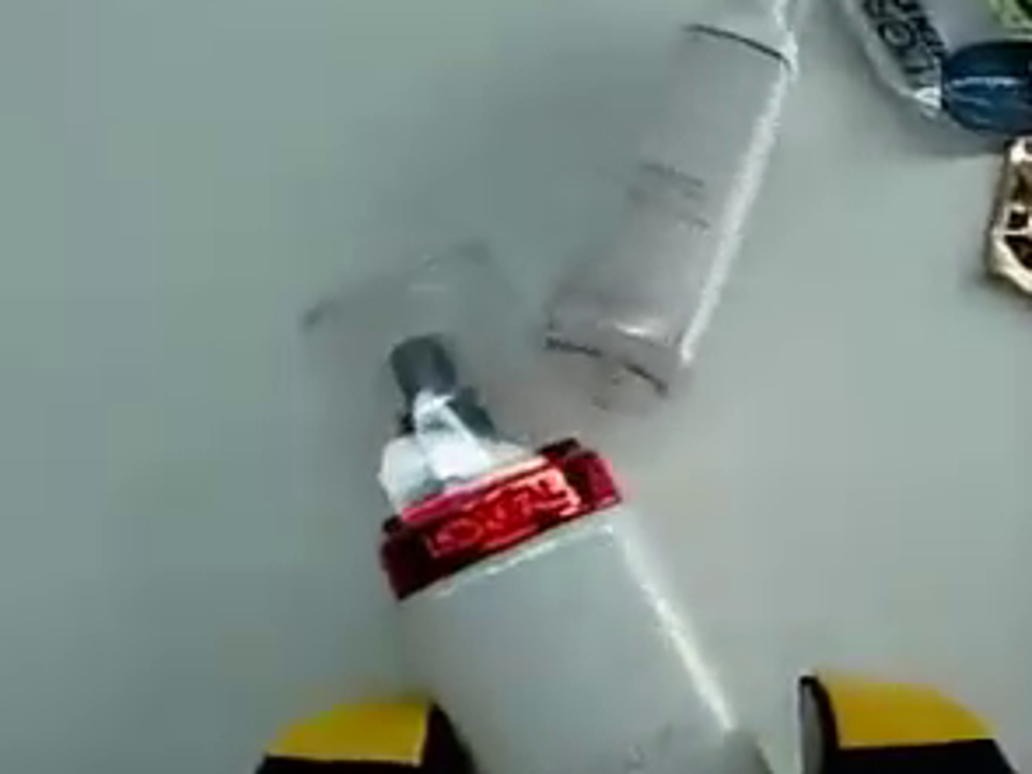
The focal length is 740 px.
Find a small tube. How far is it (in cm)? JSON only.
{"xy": [631, 309], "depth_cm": 13.0}
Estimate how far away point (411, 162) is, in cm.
16.6
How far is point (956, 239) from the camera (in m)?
0.174
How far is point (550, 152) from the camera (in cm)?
17.0
